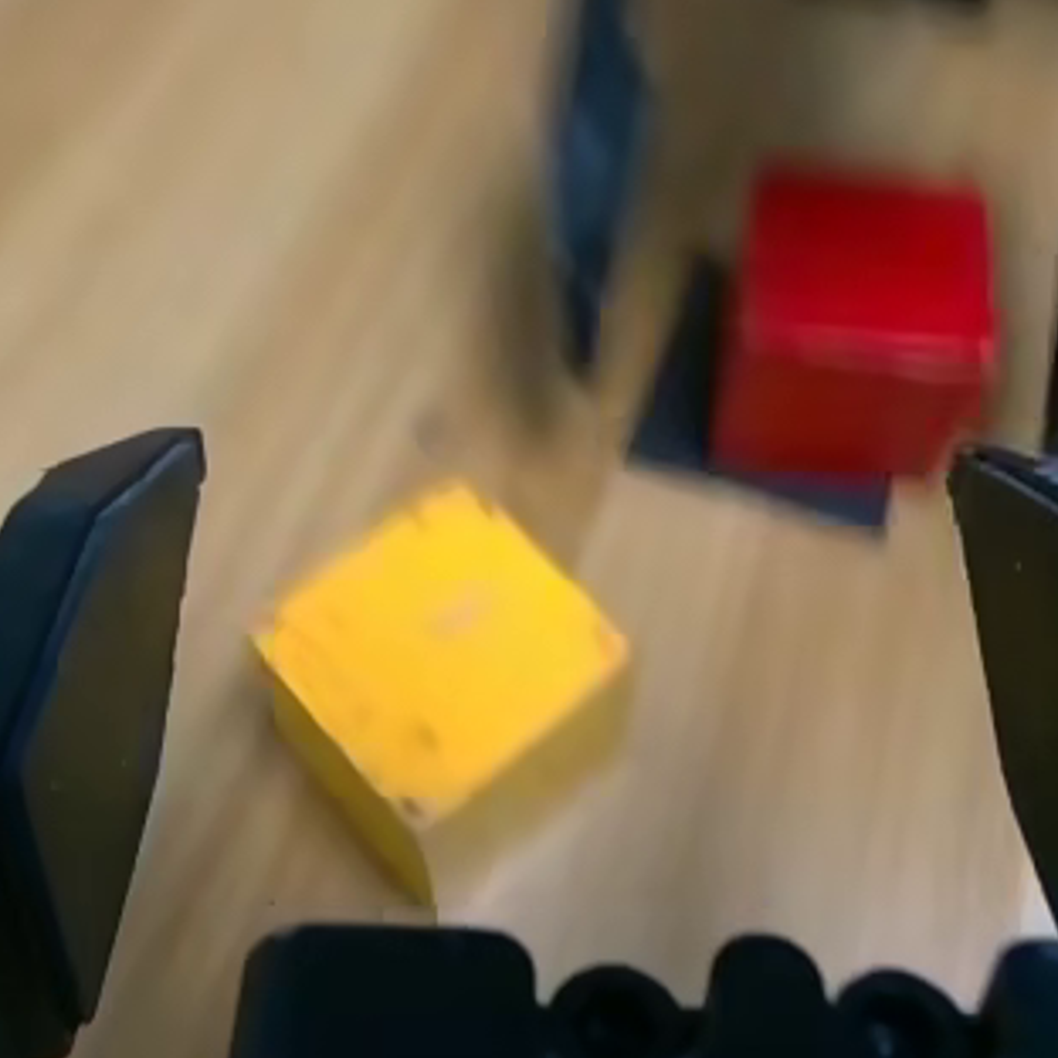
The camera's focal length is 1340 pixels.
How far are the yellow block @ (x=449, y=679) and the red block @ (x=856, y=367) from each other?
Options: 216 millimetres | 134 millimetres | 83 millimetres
83 millimetres
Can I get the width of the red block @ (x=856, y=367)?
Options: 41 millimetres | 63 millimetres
41 millimetres
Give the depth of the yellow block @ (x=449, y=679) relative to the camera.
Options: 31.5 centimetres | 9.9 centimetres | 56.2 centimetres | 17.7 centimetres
17.7 centimetres
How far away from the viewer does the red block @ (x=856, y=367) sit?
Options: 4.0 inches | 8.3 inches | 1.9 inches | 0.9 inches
8.3 inches
